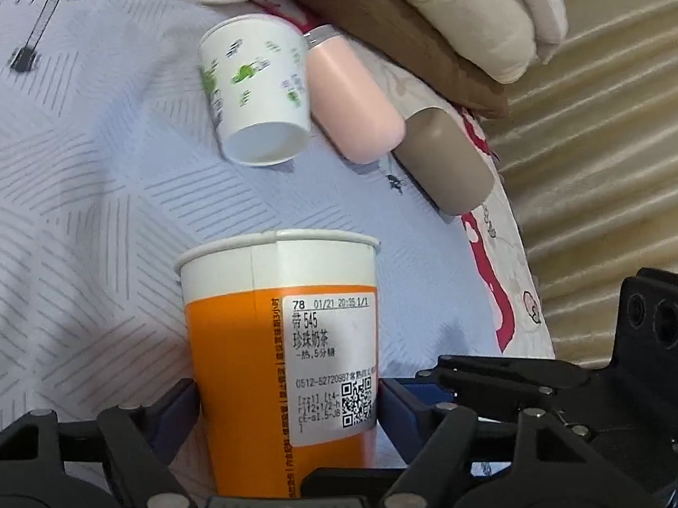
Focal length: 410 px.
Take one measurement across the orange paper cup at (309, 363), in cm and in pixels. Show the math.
Physical span ≈ 6.3 cm
Edge pixels: (193, 363), (377, 363)
Span in the image = 377 - 193 = 184 px
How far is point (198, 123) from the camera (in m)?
0.226
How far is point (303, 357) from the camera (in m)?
0.121
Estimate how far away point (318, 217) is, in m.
0.274
